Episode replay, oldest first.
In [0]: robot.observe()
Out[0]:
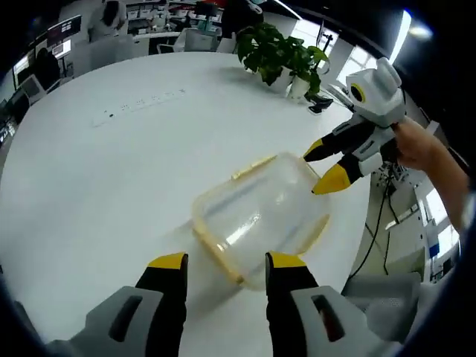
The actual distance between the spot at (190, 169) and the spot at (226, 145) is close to 85 millimeters.
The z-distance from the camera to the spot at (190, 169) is 233 millimeters.
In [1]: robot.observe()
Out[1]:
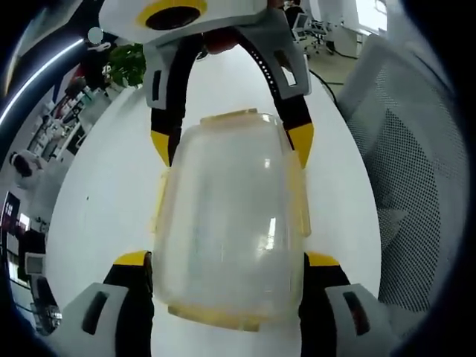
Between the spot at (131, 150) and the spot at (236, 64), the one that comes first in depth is the spot at (131, 150).
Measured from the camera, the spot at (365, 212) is 132 millimeters away.
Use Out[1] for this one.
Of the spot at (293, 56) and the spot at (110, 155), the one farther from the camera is the spot at (110, 155).
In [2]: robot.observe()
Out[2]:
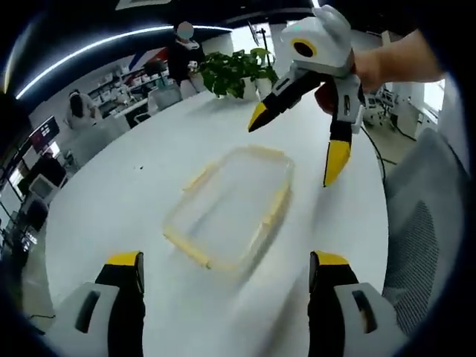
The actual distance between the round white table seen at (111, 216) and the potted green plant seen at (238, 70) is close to 686 millimeters.
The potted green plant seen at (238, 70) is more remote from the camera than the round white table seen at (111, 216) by 271 millimeters.
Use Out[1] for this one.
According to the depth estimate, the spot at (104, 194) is 292 millimeters from the camera.
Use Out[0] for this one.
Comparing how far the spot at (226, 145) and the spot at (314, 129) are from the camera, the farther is the spot at (314, 129).
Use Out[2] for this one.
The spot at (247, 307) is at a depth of 137 millimeters.
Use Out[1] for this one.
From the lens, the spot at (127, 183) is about 273 millimeters away.
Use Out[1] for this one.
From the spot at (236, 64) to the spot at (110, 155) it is 491 millimeters.
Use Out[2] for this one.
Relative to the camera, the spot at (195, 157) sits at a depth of 387 millimeters.
